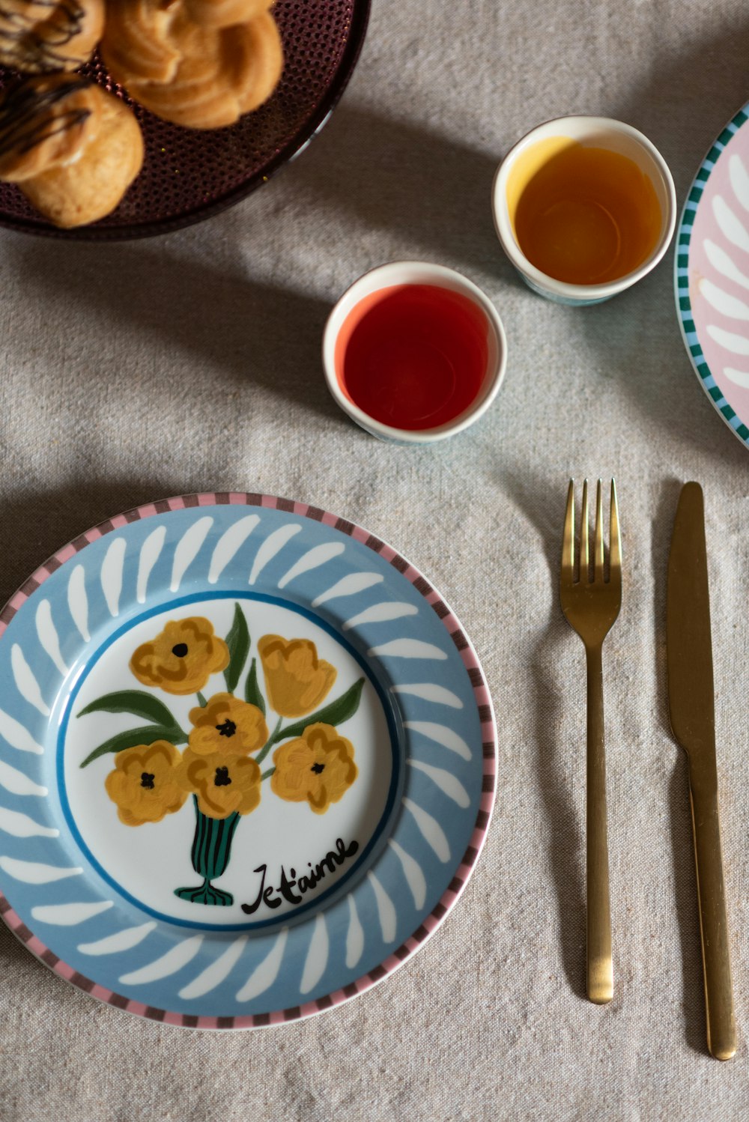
From the camera, how far is the gold fork?
=> 47.7 centimetres.
Distance of the bowl with red sauce at pixel (413, 351) from the lens?
=> 47.6 centimetres.
So how far away from us is the bowl with orange sauce at pixel (584, 209) in this picture?
=> 48.2 centimetres.
Work out how far the fork handle at pixel (595, 840) is from the camera's viewpoint.
=> 46.3 centimetres.
Find the distance between the gold knife and the camera.
=> 47.5 centimetres.
